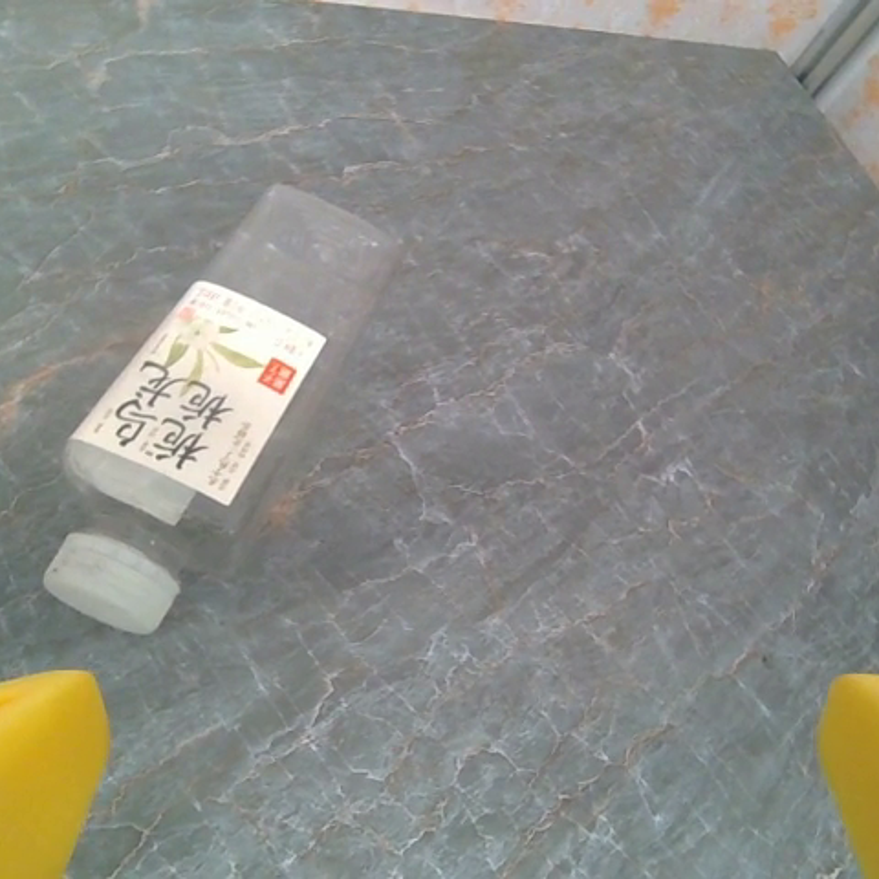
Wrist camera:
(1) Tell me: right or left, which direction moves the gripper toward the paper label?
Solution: Left.
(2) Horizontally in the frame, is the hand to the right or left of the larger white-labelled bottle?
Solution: Right.
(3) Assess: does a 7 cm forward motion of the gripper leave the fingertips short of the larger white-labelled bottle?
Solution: Yes.
